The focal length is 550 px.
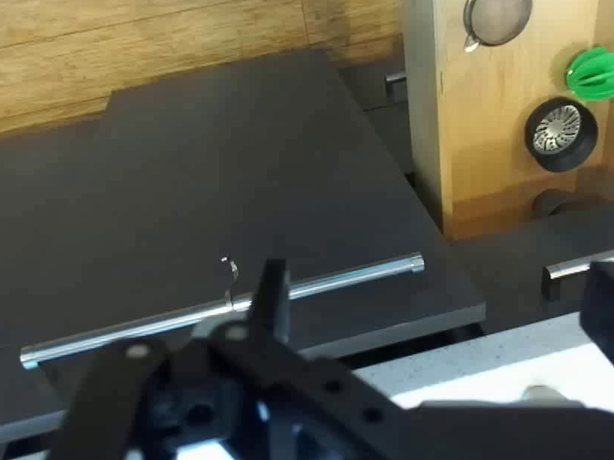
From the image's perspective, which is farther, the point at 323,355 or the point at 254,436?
the point at 323,355

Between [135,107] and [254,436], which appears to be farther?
[135,107]

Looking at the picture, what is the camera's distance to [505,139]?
666 millimetres

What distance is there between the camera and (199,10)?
1.116m

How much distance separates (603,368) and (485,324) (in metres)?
0.100

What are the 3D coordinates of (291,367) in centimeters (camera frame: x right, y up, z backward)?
(-0.3, -2.4, -9.8)

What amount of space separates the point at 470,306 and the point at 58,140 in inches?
32.29

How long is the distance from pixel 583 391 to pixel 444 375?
0.127 metres

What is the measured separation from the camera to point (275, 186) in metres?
0.684

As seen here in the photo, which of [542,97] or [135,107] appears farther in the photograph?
[135,107]

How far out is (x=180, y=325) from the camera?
1.562 feet

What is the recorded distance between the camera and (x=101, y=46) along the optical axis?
3.715 feet

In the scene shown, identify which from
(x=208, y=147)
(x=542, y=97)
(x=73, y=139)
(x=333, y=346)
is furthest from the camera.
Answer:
(x=73, y=139)

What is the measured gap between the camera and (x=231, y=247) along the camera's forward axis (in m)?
0.591

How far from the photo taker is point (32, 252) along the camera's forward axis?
0.676m

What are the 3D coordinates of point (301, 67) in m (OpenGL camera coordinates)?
(-0.010, 0.319, -1.070)

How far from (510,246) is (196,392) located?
527 millimetres

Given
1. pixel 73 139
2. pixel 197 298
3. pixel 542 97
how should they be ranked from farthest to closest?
pixel 73 139
pixel 542 97
pixel 197 298

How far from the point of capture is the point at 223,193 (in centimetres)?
70.2

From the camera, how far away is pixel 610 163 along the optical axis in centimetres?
67.8

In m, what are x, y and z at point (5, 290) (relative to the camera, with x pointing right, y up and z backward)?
(-0.329, -0.066, -0.616)

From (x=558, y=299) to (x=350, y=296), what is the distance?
0.193 m

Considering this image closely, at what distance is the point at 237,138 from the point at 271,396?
76.7cm
